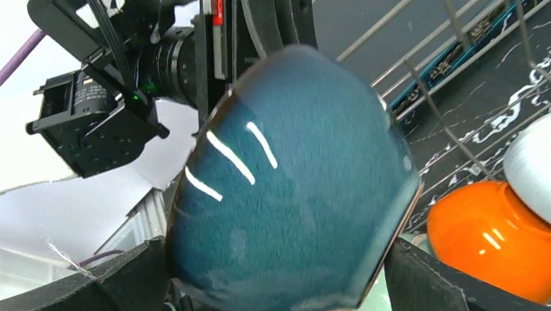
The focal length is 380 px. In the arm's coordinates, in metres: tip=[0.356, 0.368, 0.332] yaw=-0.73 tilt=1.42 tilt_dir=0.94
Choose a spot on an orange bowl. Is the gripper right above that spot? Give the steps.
Orange bowl: pixel (493, 240)
Where the gripper would land: (275, 245)
Offset right in the image: about 0.062 m
Offset up in the image: about 0.052 m
Image right, in the arm's axes = (cos(yaw), sin(yaw)) = (cos(-0.73), sin(-0.73)) = (0.745, -0.667)
Image up, in the arm's axes = (-sin(yaw), cos(yaw)) = (0.667, 0.745)
Move = offset right * image right + offset up * image up = 0.062 * (0.745, -0.667) + 0.052 * (0.667, 0.745) = (0.081, -0.003) m
Target = tip + move = (0.356, 0.368) + (0.081, -0.003) = (0.437, 0.365) m
Length of the move = sqrt(0.081^2 + (-0.003)^2) = 0.081 m
Lined up (within 0.02 m)? 0.081 >= 0.02, so no
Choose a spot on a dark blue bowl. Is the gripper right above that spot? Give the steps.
Dark blue bowl: pixel (298, 191)
Where the gripper would land: (275, 245)
Offset right in the image: about 0.028 m
Offset up in the image: about 0.003 m
Image right, in the arm's axes = (cos(yaw), sin(yaw)) = (cos(-0.73), sin(-0.73)) = (0.745, -0.667)
Image up, in the arm's axes = (-sin(yaw), cos(yaw)) = (0.667, 0.745)
Move = offset right * image right + offset up * image up = 0.028 * (0.745, -0.667) + 0.003 * (0.667, 0.745) = (0.023, -0.016) m
Target = tip + move = (0.356, 0.368) + (0.023, -0.016) = (0.379, 0.352) m
Length of the move = sqrt(0.023^2 + (-0.016)^2) = 0.028 m
Lined up (within 0.02 m)? 0.028 >= 0.02, so no
